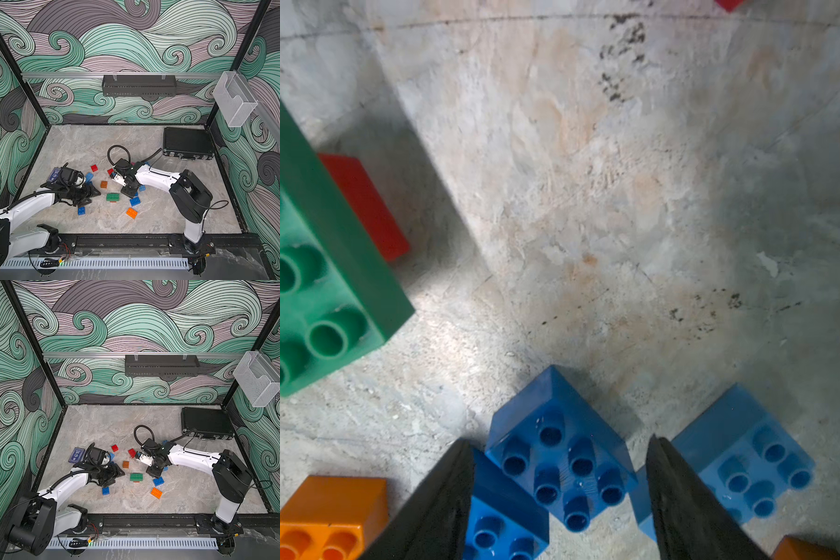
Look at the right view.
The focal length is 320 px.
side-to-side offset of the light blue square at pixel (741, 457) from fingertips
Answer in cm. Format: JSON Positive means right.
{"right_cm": 7.0}
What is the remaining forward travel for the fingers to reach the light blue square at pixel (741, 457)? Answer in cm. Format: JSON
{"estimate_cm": 1.4}
